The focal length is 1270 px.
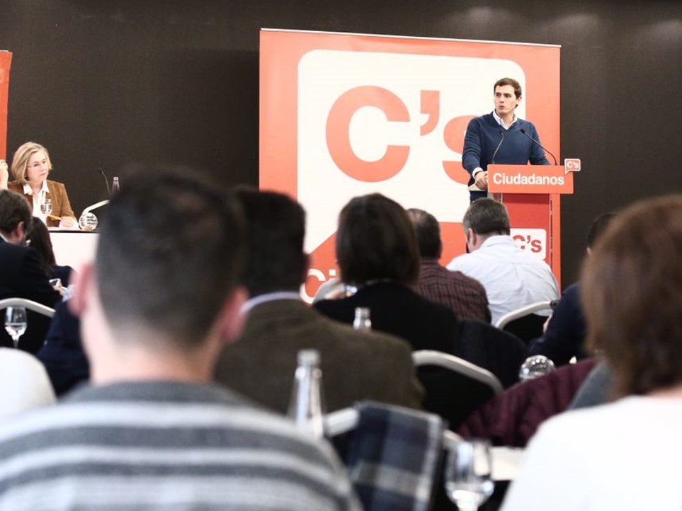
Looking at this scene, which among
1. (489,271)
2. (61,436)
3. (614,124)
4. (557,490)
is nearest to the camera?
(61,436)

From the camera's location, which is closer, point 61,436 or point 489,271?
point 61,436

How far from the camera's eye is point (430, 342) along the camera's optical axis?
12.0 ft

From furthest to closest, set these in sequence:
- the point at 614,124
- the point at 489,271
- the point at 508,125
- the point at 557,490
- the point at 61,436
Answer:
the point at 614,124 > the point at 508,125 > the point at 489,271 > the point at 557,490 > the point at 61,436

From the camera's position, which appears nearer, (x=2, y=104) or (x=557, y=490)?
(x=557, y=490)

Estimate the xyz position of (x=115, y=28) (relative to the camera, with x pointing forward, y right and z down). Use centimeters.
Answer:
(1080, -191, -192)

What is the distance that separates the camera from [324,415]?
252 cm

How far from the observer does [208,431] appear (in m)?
1.32

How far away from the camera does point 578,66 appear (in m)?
12.2

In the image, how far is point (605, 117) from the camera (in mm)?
12307

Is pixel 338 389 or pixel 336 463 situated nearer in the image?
pixel 336 463

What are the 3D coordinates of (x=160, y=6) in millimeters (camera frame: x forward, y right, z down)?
(10906, -1545, -2131)

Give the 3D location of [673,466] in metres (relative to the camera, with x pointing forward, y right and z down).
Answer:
(1.67, 0.44, 0.28)

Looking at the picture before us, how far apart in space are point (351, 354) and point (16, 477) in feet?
4.47

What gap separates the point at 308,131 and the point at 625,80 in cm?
355

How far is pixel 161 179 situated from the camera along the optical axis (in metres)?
1.44

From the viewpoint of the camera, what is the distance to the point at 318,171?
35.2 ft

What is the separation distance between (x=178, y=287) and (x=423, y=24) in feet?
34.4

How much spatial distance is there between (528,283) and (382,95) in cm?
517

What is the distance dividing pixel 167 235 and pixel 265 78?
929 cm

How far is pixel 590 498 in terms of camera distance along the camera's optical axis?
1.67m

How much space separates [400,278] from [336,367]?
44.3 inches

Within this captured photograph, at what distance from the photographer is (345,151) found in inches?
426
